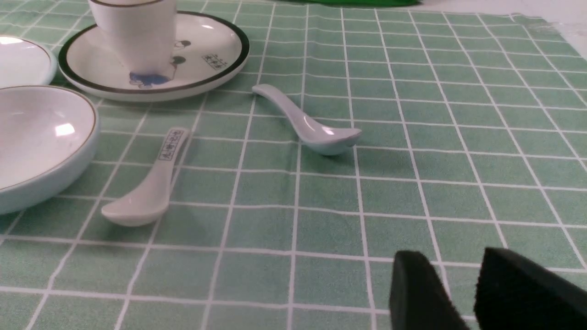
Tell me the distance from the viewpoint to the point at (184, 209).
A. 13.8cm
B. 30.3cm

B.

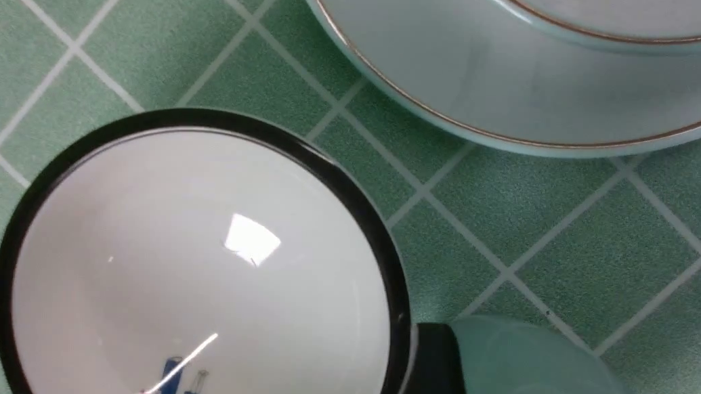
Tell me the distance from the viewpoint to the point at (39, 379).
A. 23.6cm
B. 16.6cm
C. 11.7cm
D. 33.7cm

B.

